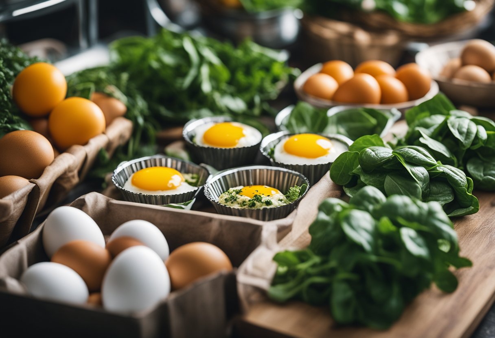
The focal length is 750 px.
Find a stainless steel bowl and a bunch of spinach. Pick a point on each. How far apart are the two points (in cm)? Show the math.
Stainless steel bowl: pixel (334, 111), depth ≈ 83.8 cm
Bunch of spinach: pixel (371, 257), depth ≈ 55.1 cm
Gap in the image plane ≈ 12.9 cm
Depth gap = 83.8 - 55.1 = 28.7 cm
Distance = √(gap in the image plane² + depth gap²) = √(12.9² + 28.7²) = 31.5 cm
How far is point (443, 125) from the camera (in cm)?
73.6
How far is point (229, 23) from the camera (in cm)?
115.7
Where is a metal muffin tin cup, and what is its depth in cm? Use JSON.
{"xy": [254, 179], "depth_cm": 72.3}
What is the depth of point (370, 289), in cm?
55.3
